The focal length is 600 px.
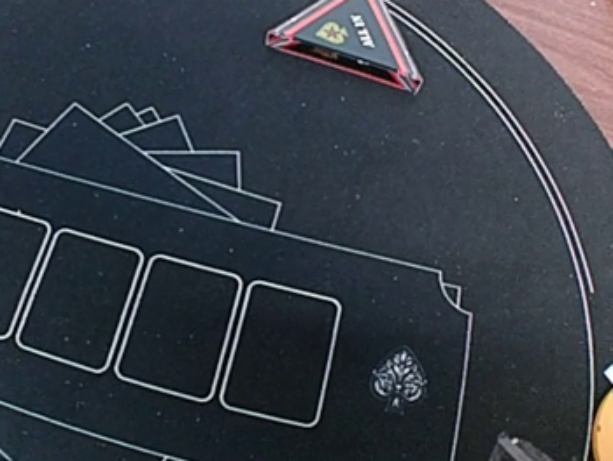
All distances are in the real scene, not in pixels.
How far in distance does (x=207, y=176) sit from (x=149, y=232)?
3.1 cm

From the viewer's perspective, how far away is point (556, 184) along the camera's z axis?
0.249 meters

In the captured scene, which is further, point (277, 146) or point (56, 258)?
point (277, 146)

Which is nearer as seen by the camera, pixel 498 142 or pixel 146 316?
pixel 146 316

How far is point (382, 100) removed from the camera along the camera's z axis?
0.820 feet

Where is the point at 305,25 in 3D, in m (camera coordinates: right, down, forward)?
(0.001, -0.090, 0.253)

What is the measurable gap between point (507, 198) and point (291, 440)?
13.1cm

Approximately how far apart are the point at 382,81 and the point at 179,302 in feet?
0.426

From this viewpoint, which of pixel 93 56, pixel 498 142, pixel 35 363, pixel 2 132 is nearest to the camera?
pixel 35 363

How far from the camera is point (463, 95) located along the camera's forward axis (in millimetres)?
260

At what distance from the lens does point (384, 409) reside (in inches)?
7.73

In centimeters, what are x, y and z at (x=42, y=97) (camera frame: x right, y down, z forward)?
(-10.6, -5.3, 21.9)

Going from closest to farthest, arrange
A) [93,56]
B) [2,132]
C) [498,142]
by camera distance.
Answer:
1. [2,132]
2. [93,56]
3. [498,142]

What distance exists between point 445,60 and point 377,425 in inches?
6.55

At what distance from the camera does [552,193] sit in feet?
0.810

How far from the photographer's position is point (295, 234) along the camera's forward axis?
0.217 meters

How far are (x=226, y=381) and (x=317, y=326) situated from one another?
3.6cm

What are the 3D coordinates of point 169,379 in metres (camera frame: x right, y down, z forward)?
(-0.044, 0.049, 0.187)

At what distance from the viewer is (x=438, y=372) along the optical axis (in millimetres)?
205

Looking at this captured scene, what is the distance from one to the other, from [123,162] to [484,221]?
0.144m

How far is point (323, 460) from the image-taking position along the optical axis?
18.6 cm

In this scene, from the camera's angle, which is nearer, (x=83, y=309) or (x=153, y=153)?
(x=83, y=309)

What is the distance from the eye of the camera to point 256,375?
193 mm
